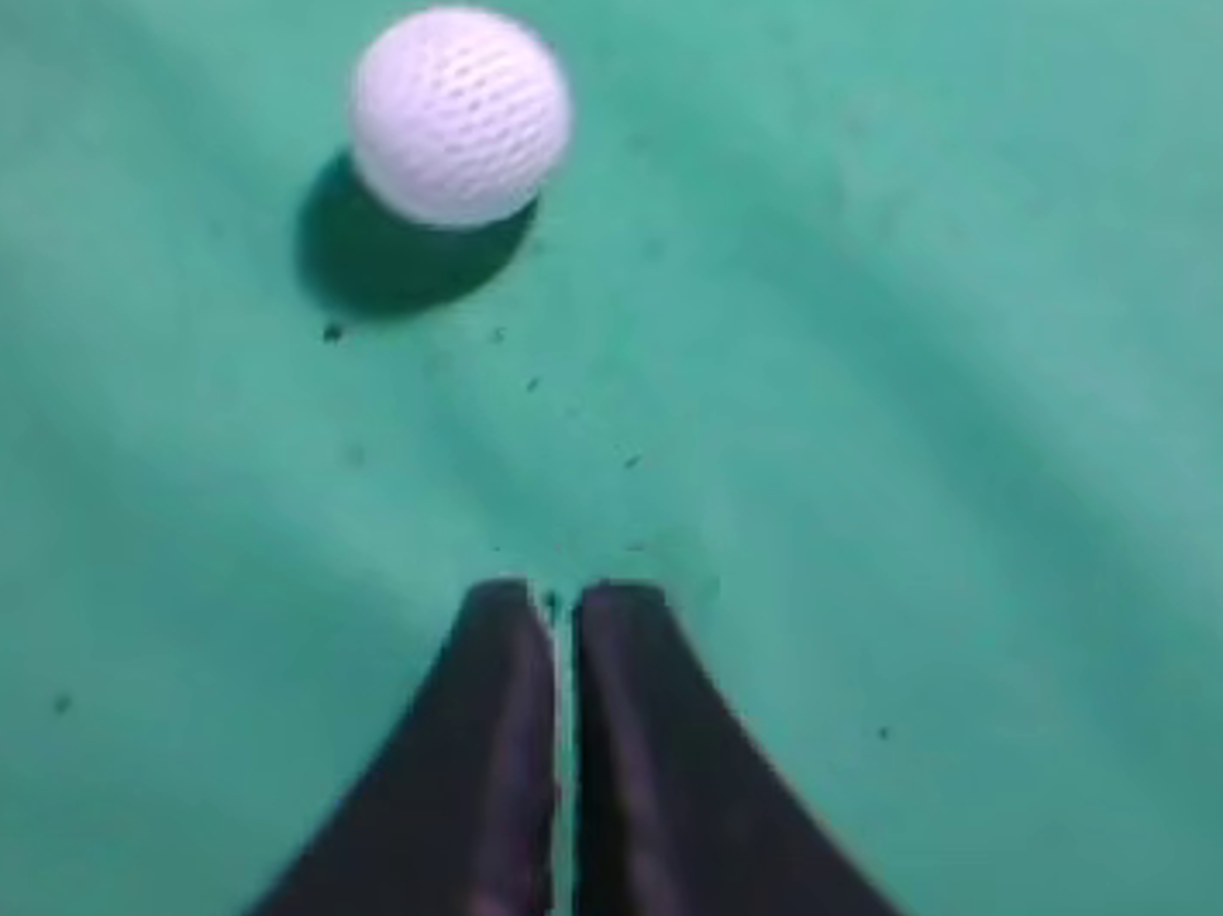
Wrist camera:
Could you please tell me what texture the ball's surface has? Covered in small dimples
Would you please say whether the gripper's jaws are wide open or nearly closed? Nearly closed
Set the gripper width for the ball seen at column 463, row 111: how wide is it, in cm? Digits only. 3.9
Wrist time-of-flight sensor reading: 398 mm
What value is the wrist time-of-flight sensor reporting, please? The wrist time-of-flight sensor is reporting 398 mm.
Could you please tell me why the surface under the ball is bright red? The surface under the ball is actually green, not red.
